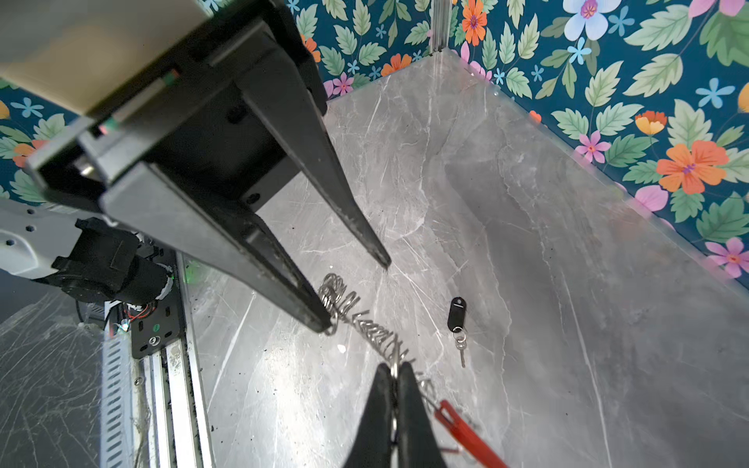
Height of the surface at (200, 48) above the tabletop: 352 mm
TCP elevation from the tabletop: 291 mm
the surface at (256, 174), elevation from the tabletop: 306 mm
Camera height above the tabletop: 398 mm
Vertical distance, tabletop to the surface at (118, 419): 0 mm
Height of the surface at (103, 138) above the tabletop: 346 mm
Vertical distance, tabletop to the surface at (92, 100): 352 mm
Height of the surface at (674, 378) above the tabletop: 0 mm
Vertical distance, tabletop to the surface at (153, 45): 358 mm
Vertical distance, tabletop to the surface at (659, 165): 52 mm
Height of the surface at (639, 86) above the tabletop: 124 mm
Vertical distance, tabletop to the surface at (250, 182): 304 mm
